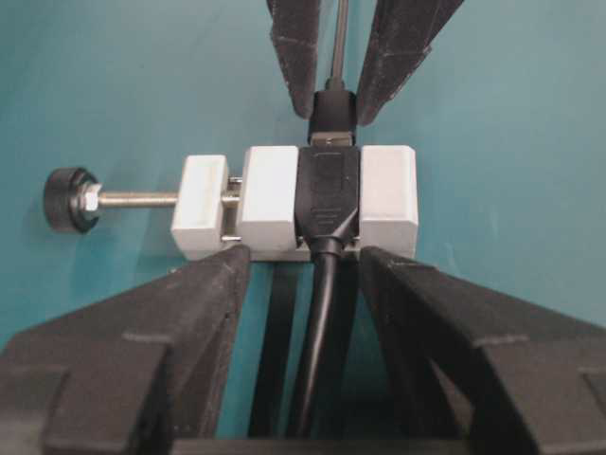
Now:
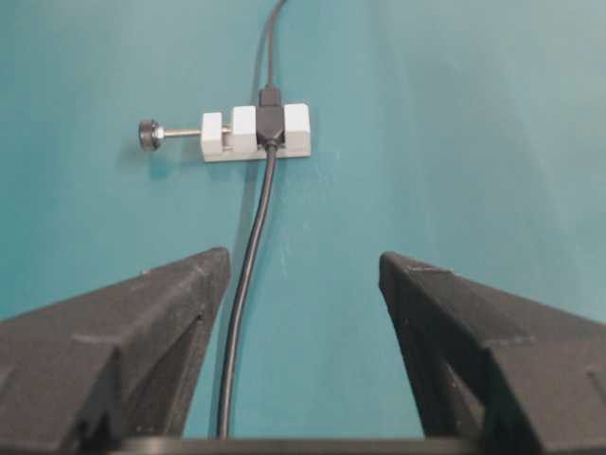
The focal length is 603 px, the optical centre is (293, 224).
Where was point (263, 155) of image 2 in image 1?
[309, 258]
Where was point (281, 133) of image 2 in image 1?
[352, 219]
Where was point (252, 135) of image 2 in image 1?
[285, 223]
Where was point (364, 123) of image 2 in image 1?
[523, 178]
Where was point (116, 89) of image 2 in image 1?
[42, 84]
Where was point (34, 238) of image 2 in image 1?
out of view
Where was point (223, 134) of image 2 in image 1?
[225, 207]
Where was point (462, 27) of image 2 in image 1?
out of view
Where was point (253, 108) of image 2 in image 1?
[292, 152]
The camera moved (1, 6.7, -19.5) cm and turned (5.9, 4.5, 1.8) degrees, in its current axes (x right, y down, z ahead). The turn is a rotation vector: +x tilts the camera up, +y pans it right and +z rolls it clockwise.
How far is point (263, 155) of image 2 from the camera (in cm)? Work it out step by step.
Same point in image 1: (309, 258)
Lens distortion: small
With the camera's turn undone = (309, 258) rotated by (-5.9, -4.5, -1.8) degrees = (264, 321)
Parallax in y = 321 - 155 = 166 px
Pixels from centre = 321 - 224 = 97 px
Depth = (focal length · move down - pixels from centre · move ahead) / parallax = (603 · 6.7 - 97 · (-19.5)) / 166 = (4040.1 - (-1891.5)) / 166 = 5931.6 / 166 = 35.7 cm
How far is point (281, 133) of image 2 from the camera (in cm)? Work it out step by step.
Same point in image 1: (352, 219)
Lens distortion: small
With the camera's turn undone = (352, 219) rotated by (-5.9, -4.5, -1.8) degrees = (305, 280)
Parallax in y = 280 - 133 = 147 px
Pixels from centre = 280 - 224 = 56 px
Depth = (focal length · move down - pixels from centre · move ahead) / parallax = (603 · 6.7 - 56 · (-19.5)) / 147 = (4040.1 - (-1092)) / 147 = 5132.1 / 147 = 34.9 cm
